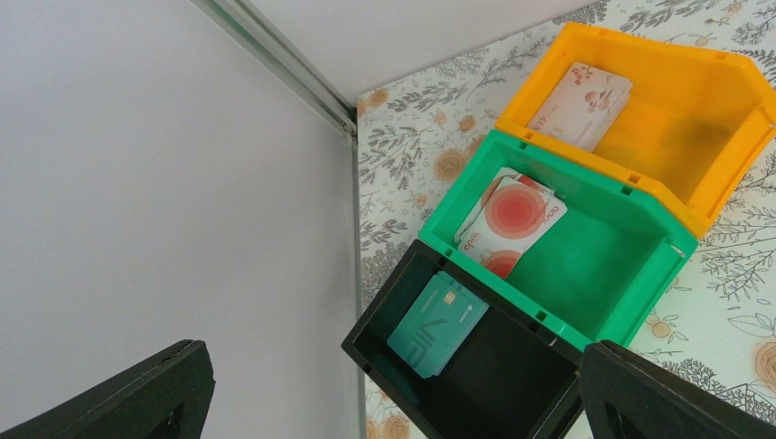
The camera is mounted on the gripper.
Q1. Where the orange bin at pixel x=685, y=139 is the reference, is the teal card right or left of it in the photo?
A1. Left

Q2. To drag the teal card across to the orange bin at pixel x=685, y=139, does it go up or down in the image?
A2. Up

